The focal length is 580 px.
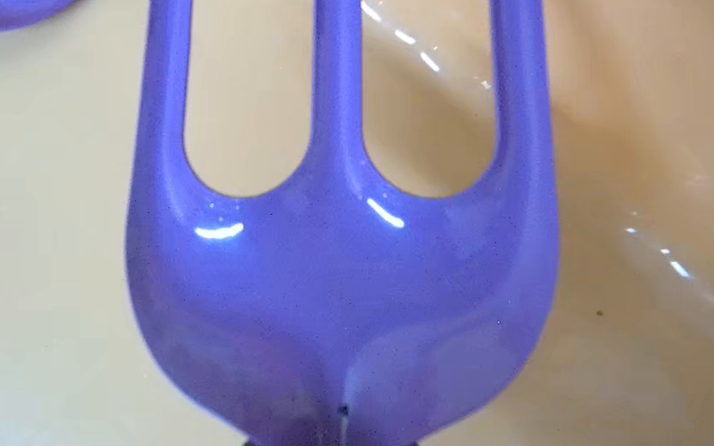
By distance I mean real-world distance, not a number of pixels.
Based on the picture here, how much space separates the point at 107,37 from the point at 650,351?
17.3 cm

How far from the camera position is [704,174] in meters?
0.154

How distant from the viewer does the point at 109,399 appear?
14.7 cm

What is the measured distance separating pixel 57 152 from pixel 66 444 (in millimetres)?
70

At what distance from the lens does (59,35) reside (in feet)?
0.517

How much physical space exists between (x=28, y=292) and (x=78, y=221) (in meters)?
0.021

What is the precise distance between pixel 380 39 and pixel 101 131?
8.5cm

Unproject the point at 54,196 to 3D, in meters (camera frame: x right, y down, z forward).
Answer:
(-0.082, -0.007, 0.151)

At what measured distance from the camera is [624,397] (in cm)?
16.8

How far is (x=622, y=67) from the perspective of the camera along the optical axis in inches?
5.72

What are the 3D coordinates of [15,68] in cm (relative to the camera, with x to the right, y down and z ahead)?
(-9.8, -4.1, 15.4)

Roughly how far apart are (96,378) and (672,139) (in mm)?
156

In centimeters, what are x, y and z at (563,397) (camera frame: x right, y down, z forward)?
(5.4, 4.2, 16.6)

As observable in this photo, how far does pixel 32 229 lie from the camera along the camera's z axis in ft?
0.490

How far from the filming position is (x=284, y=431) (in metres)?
0.074

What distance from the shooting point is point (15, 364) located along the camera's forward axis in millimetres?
145

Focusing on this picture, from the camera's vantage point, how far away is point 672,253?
0.568 ft
